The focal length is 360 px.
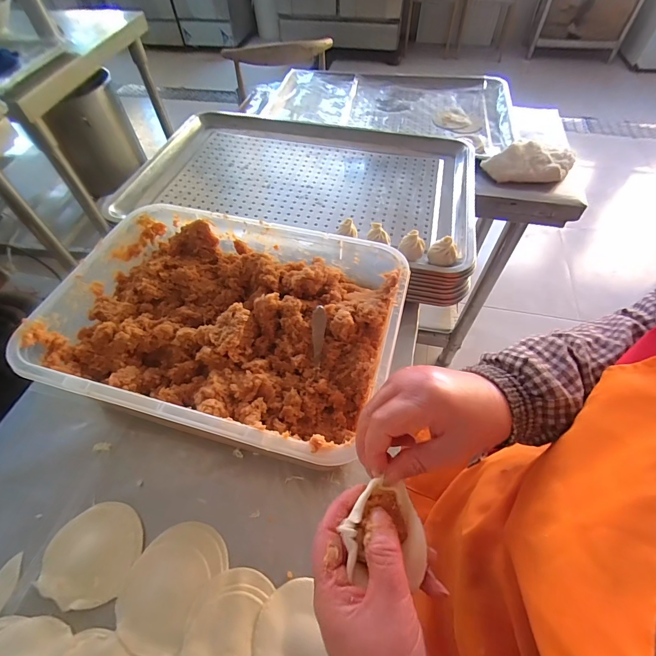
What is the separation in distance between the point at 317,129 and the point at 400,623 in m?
0.805

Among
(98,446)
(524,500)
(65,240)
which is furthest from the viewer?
(65,240)

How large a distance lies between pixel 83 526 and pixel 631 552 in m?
0.461

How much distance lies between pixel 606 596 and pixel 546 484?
0.243 ft

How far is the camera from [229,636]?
322mm

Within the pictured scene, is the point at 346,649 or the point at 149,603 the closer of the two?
the point at 346,649

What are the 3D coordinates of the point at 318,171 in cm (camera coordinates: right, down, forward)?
(-1.8, -29.6, 67.5)

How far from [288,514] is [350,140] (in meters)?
0.687

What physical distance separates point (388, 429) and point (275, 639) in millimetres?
245

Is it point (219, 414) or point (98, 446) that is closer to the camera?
point (219, 414)

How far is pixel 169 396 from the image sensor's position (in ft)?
1.280

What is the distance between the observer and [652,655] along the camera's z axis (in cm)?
13.6

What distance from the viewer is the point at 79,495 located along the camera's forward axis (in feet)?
1.304

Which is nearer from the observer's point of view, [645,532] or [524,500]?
[645,532]

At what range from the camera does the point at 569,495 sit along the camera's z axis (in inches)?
8.15

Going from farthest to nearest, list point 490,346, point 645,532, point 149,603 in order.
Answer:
point 490,346, point 149,603, point 645,532

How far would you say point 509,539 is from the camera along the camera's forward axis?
23.4 centimetres

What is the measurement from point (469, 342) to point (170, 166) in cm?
114.6

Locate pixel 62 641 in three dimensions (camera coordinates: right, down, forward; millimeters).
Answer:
(-240, 284, 323)

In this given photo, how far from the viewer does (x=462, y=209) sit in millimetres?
586

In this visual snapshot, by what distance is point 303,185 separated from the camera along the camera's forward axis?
0.647m

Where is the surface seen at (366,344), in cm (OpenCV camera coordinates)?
(4.4, 1.9, 40.4)

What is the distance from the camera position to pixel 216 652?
1.031 ft
